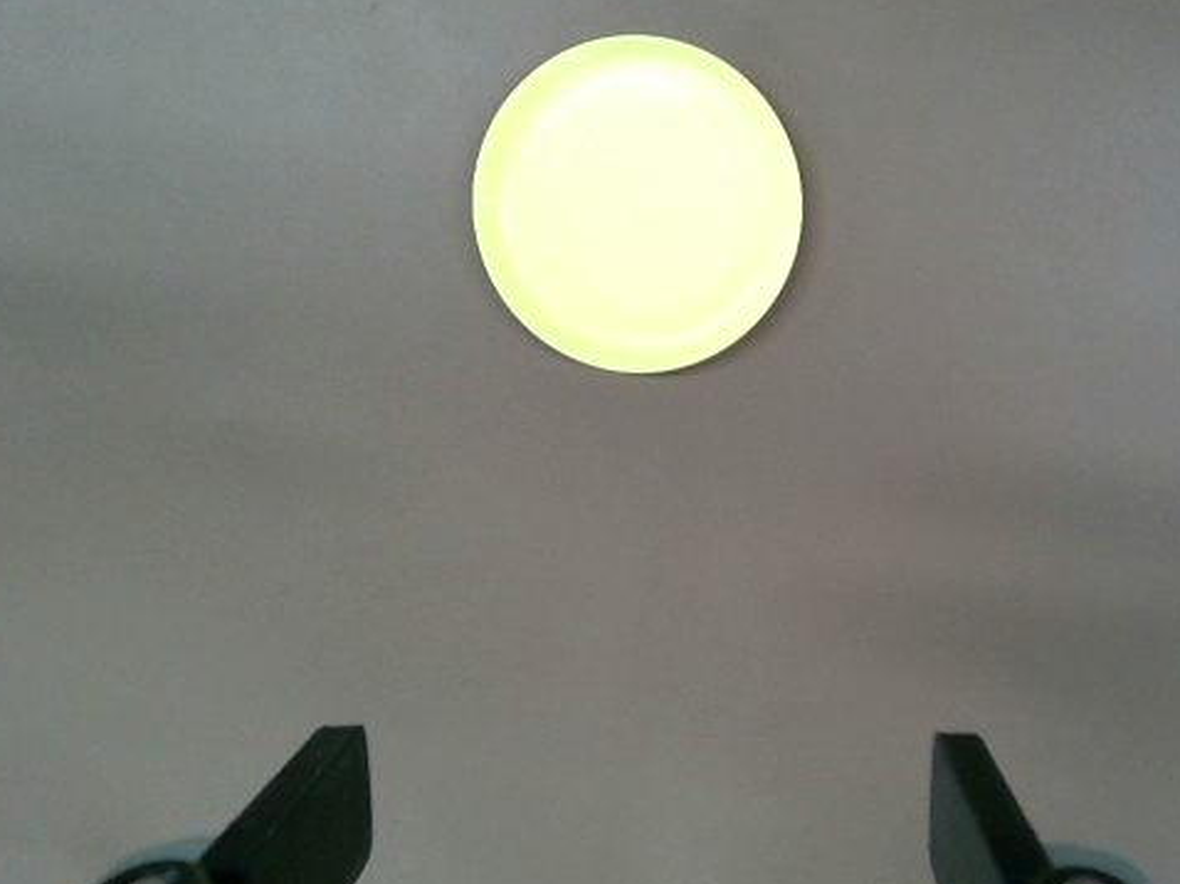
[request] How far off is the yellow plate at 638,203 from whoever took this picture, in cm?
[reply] Approx. 54.6 centimeters
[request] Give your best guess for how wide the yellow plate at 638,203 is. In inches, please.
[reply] Approx. 7.4 inches
